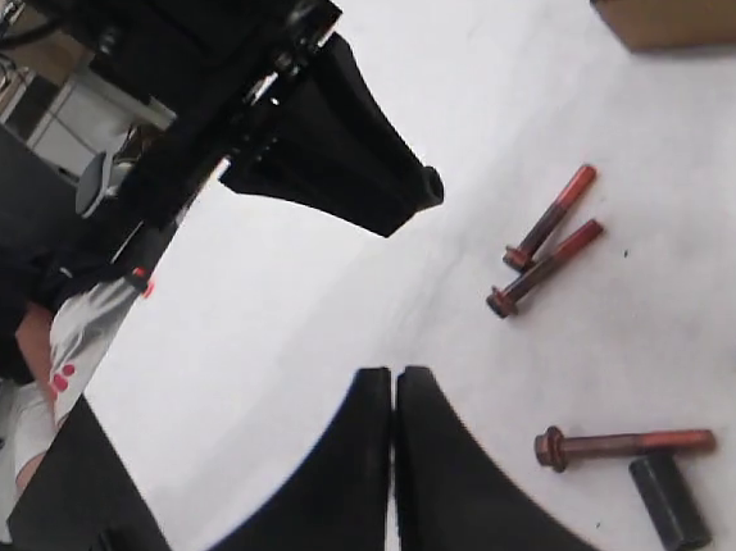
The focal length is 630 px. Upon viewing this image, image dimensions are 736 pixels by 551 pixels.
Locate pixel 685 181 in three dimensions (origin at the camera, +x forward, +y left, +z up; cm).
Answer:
(29.7, -15.3, 4.5)

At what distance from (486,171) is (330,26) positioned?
0.208m

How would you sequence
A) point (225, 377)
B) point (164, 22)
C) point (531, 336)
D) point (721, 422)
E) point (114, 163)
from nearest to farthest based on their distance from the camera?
point (164, 22) < point (721, 422) < point (531, 336) < point (225, 377) < point (114, 163)

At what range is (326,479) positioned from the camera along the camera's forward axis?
81 mm

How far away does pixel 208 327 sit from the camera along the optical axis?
0.556 metres

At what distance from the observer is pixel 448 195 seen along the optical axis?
0.410 meters

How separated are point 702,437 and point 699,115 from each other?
6.28 inches

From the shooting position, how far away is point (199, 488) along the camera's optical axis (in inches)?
18.30

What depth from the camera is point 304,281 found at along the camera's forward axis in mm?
484

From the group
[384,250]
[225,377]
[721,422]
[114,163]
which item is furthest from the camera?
[114,163]

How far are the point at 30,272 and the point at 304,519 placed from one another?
1416 millimetres

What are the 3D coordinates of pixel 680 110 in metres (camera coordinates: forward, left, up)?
(0.315, -0.160, 0.084)

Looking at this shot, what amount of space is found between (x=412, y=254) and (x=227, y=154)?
0.210m

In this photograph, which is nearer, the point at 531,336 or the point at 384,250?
the point at 531,336

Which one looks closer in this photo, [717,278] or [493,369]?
[717,278]

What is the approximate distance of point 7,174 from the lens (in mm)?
1388

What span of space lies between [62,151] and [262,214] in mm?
2255

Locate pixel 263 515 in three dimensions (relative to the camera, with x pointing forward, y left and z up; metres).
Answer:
(0.074, 0.012, -0.027)

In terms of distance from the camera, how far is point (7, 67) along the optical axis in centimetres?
238.8

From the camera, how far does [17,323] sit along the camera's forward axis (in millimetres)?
1282

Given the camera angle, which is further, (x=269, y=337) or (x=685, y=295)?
(x=269, y=337)

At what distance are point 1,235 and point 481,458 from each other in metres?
1.574

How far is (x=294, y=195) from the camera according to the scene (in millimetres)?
228
